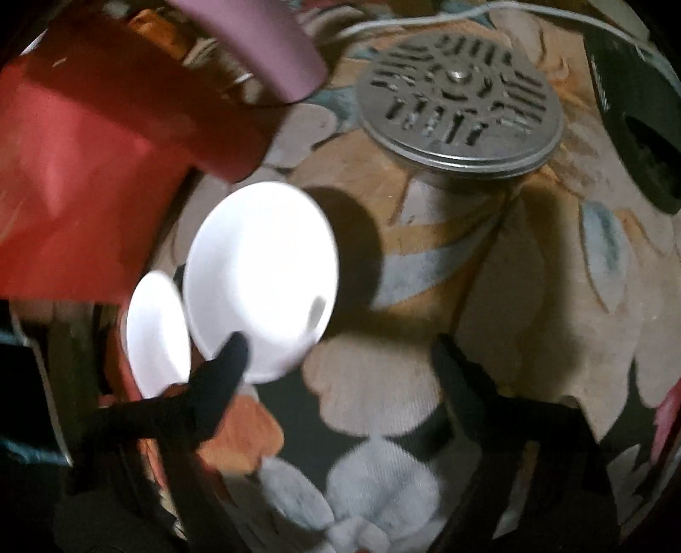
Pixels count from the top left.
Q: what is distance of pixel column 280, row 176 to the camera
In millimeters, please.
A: The camera is 203 mm from pixel column 280, row 176.
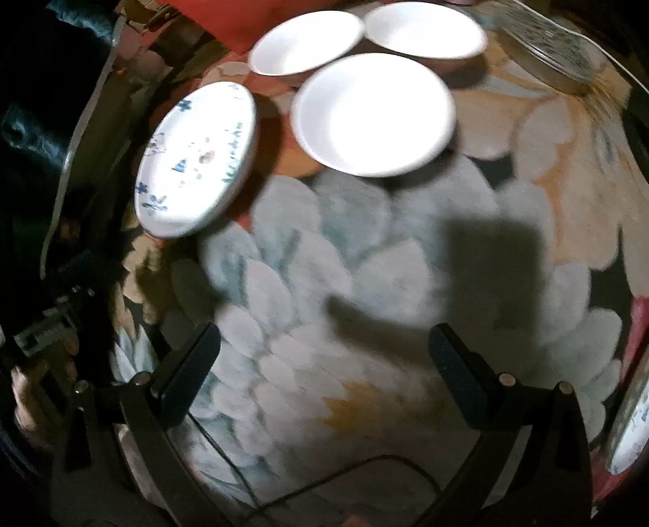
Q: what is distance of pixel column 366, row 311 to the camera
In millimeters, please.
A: The camera is 178 mm from pixel column 366, row 311.
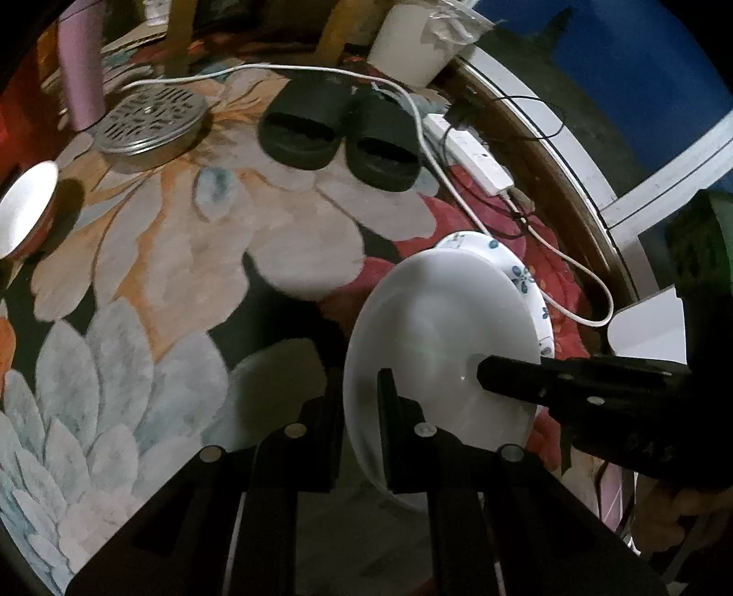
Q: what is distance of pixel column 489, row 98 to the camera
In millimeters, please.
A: The camera is 474 mm from pixel column 489, row 98.
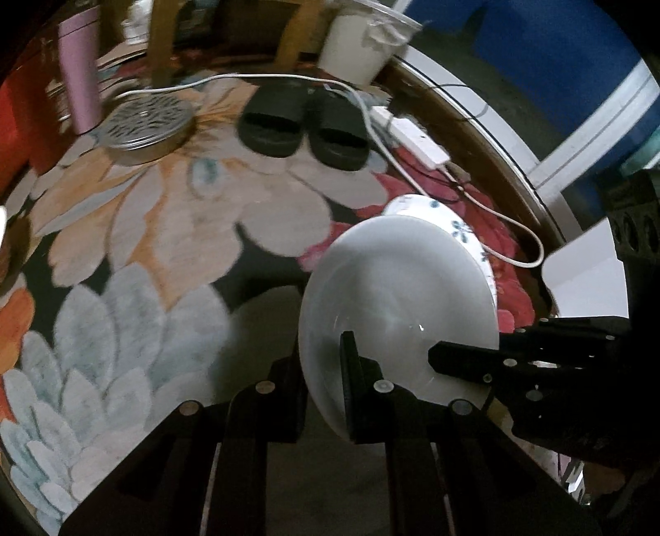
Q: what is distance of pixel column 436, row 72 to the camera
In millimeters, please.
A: The camera is 493 mm from pixel column 436, row 72.
